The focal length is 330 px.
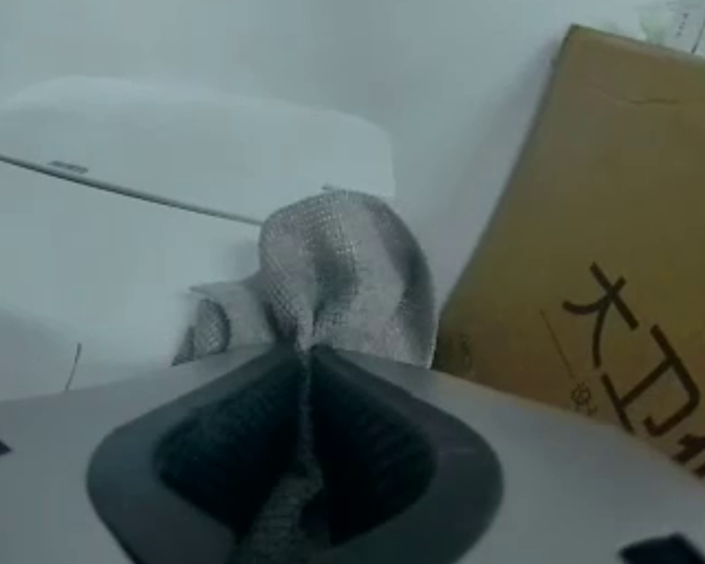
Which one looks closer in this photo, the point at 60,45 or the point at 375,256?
the point at 375,256

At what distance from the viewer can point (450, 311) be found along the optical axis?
0.666 m

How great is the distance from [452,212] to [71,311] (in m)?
0.511

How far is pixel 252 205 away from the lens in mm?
183

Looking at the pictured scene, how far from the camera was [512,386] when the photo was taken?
16.94 inches

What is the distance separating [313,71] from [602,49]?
0.338 m

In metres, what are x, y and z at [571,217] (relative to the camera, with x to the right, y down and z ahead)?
(0.241, -0.057, 0.335)

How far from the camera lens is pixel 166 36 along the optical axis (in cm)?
30.5

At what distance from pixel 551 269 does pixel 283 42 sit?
1.384 feet

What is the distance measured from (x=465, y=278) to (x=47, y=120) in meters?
0.642

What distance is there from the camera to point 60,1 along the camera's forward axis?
0.793 feet

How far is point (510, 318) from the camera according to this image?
455 mm

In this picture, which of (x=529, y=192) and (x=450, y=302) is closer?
(x=529, y=192)

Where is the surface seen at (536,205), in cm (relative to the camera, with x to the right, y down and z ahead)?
(24.0, -8.6, 40.5)

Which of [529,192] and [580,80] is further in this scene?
[529,192]

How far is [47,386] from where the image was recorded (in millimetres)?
95

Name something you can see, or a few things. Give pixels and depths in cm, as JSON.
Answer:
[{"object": "cloth", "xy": [335, 261], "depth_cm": 12.5}]

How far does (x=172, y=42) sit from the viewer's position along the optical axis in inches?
12.33
